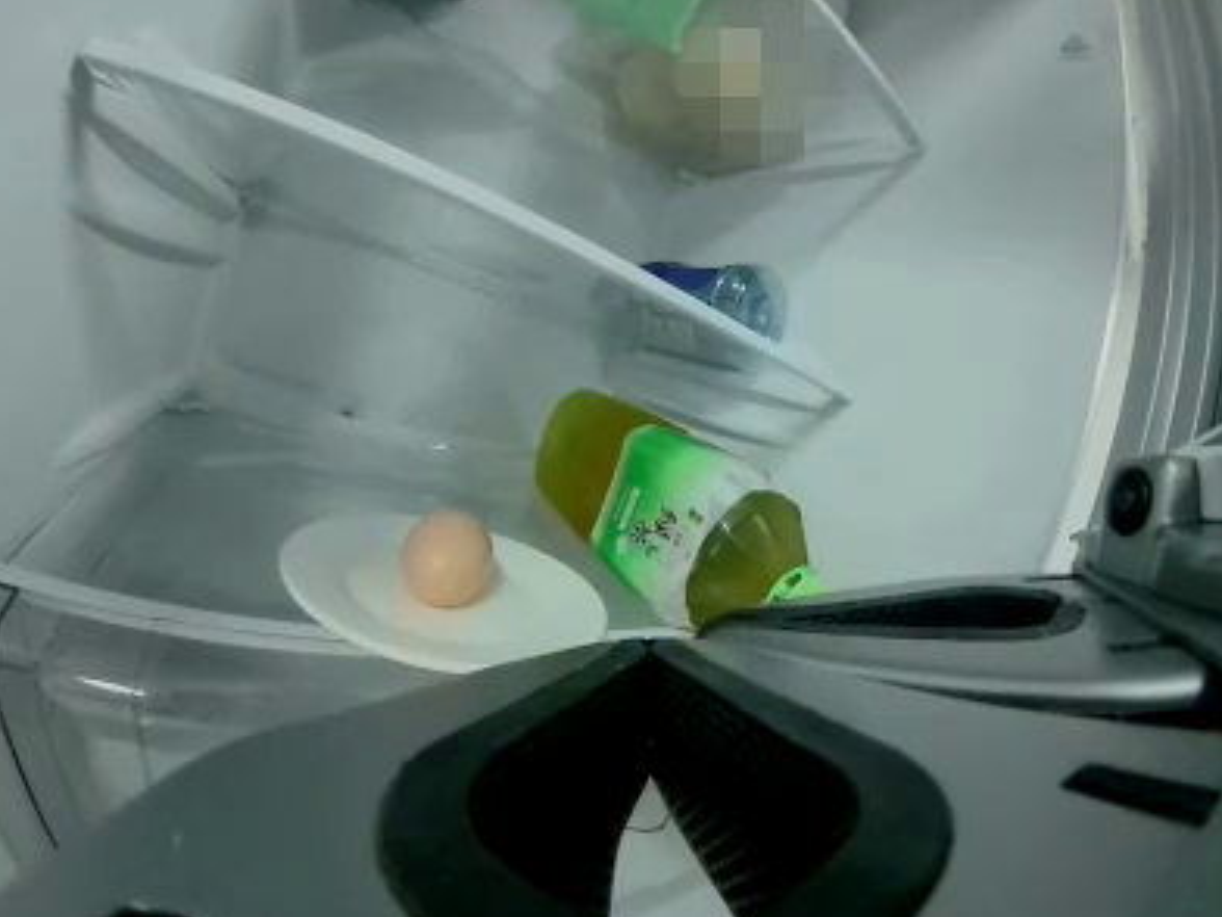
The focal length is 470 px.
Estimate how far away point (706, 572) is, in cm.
23.6
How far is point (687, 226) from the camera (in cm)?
47.8
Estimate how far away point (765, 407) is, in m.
0.36
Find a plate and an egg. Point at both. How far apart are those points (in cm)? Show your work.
Plate: at (341, 562), depth ≈ 18.4 cm
Egg: at (447, 553), depth ≈ 18.6 cm
Gap in the image plane ≈ 5.3 cm
Depth gap = 18.6 - 18.4 = 0.2 cm
Straight-line distance = sqrt(gap in the image plane^2 + depth gap^2) = sqrt(5.3^2 + 0.2^2) = 5.3 cm
